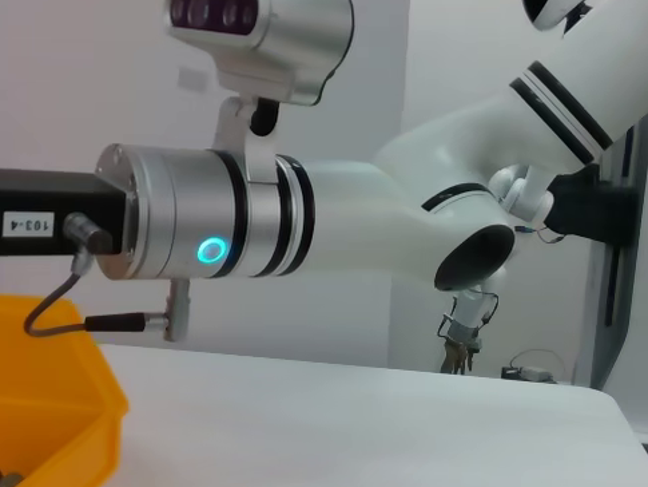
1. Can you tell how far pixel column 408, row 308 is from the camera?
Pixel column 408, row 308 is at a depth of 2715 mm.
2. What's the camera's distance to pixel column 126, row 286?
Pixel column 126, row 286 appears at a camera distance of 827 mm.
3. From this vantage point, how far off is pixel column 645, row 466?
Measured from the camera, pixel column 645, row 466 is 569 mm away.
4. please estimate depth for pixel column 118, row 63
The camera sees pixel column 118, row 63 at a depth of 794 mm.
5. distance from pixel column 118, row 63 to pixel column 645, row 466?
The actual distance between pixel column 118, row 63 and pixel column 645, row 466 is close to 581 mm.
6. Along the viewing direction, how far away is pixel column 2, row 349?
The distance from the camera to pixel column 2, row 349 comes out to 471 mm.
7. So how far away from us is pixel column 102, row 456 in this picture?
The distance between the lens and pixel column 102, row 456 is 450 mm.
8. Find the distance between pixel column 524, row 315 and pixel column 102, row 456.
The straight-line distance between pixel column 524, row 315 and pixel column 102, row 456 is 2254 mm.
